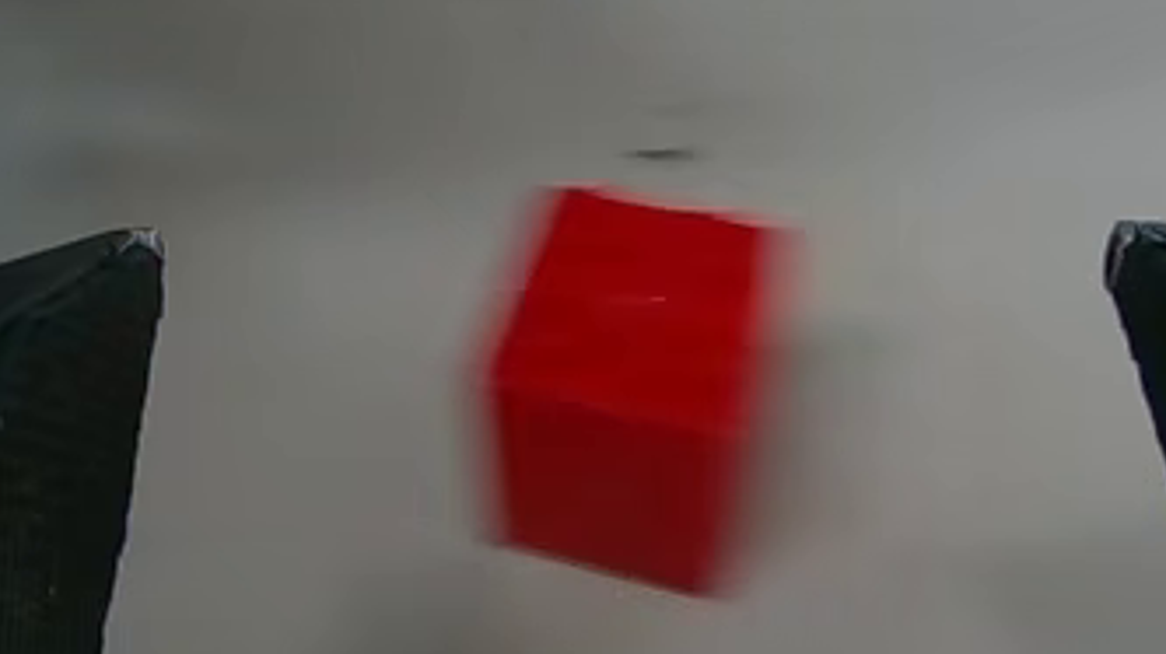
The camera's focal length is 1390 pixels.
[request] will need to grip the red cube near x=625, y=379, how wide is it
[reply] About 2.9 cm.
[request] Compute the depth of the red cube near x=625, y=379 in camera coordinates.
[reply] About 14.7 cm.
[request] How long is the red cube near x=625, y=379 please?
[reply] About 4.2 cm.
